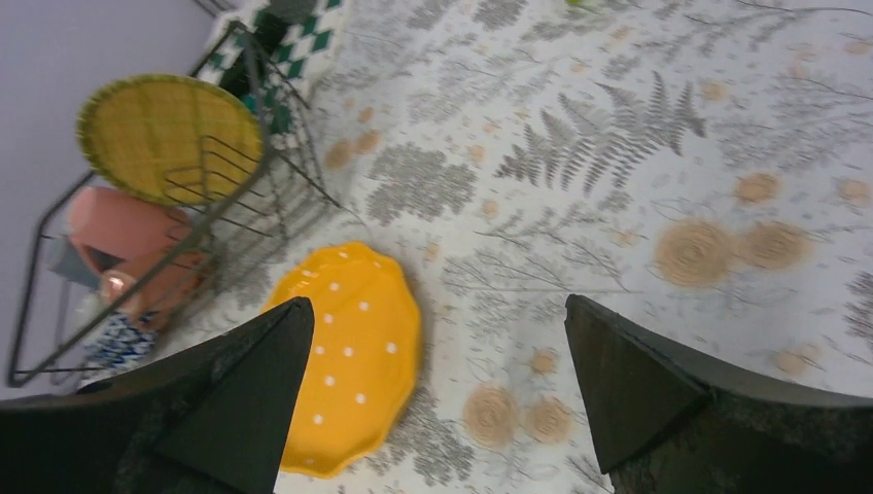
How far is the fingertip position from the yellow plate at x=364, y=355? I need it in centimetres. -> About 24.0 centimetres
